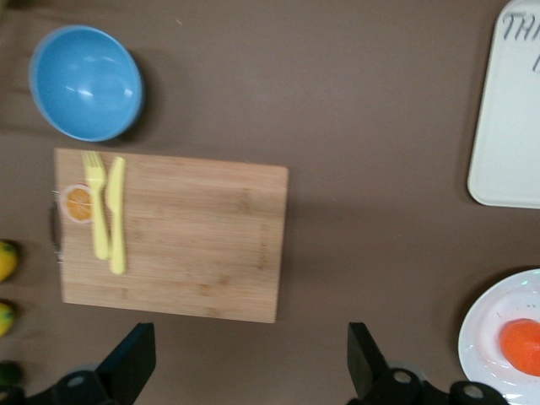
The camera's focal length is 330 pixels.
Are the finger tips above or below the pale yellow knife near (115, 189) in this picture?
The finger tips appear below the pale yellow knife near (115, 189) in the picture.
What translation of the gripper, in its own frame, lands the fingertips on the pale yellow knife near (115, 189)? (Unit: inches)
Go 8.4 in to the left, 2.3 in up and 12.0 in forward.
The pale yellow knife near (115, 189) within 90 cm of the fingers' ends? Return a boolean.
true
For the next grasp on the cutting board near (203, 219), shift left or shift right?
left
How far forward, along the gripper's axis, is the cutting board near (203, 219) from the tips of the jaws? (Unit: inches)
I'd say 12.1 in.
